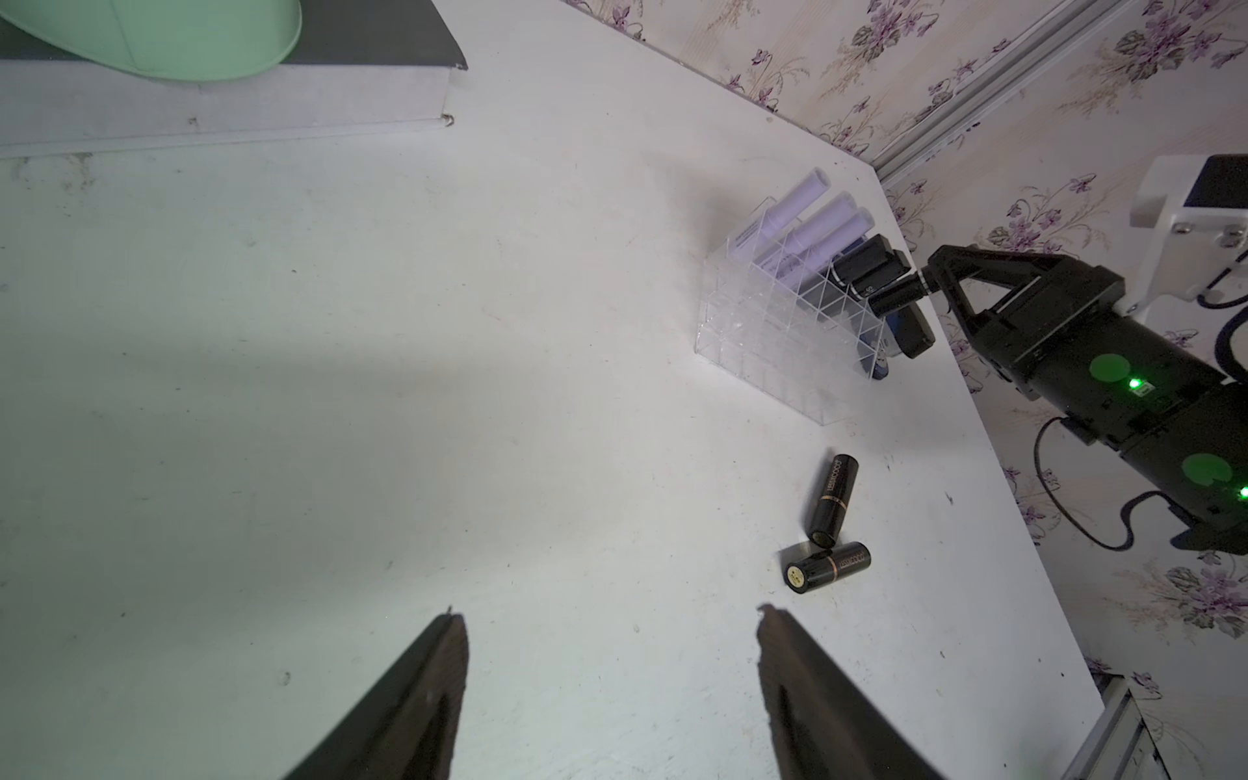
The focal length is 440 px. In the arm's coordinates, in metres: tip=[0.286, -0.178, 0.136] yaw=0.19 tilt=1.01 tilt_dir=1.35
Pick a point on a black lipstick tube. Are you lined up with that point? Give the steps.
Black lipstick tube: at (842, 469)
Spot straight below the gripper: (460, 612)
Error right in the picture ≈ 0.282 m
Error up in the picture ≈ 0.092 m
Picture right, in the arm's axes = (cos(yaw), sin(yaw)) = (cos(0.19), sin(0.19)) = (0.982, 0.189)
Picture up, in the arm's axes = (-sin(yaw), cos(yaw)) = (-0.189, 0.982)
Move = error right × picture right + error up × picture up = 0.282 × (0.982, 0.189) + 0.092 × (-0.189, 0.982) = (0.260, 0.144) m
Target = tip + move = (0.286, -0.178) + (0.260, 0.144) = (0.546, -0.034) m
Length of the move = √(0.260² + 0.144²) = 0.297 m
Lined up (within 0.02 m)? 0.297 ≥ 0.02, so no
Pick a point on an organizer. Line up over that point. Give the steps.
Organizer: at (773, 353)
Spot straight below the gripper: (460, 612)
Error right in the picture ≈ 0.238 m
Error up in the picture ≈ 0.186 m
Picture right, in the arm's axes = (cos(yaw), sin(yaw)) = (cos(0.19), sin(0.19)) = (0.982, 0.189)
Picture up, in the arm's axes = (-sin(yaw), cos(yaw)) = (-0.189, 0.982)
Move = error right × picture right + error up × picture up = 0.238 × (0.982, 0.189) + 0.186 × (-0.189, 0.982) = (0.199, 0.228) m
Target = tip + move = (0.286, -0.178) + (0.199, 0.228) = (0.485, 0.050) m
Length of the move = √(0.199² + 0.228²) = 0.303 m
Already lined up (within 0.02 m)? 0.303 ≥ 0.02, so no
